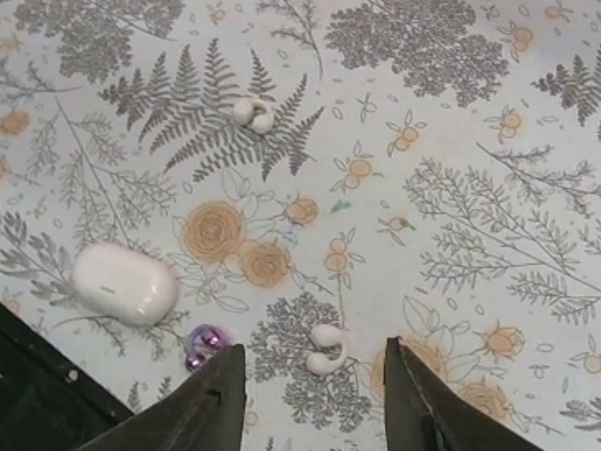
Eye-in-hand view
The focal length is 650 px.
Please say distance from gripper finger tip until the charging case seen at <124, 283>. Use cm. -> 25.2 centimetres
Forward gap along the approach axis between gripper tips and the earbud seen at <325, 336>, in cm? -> 12.4 centimetres
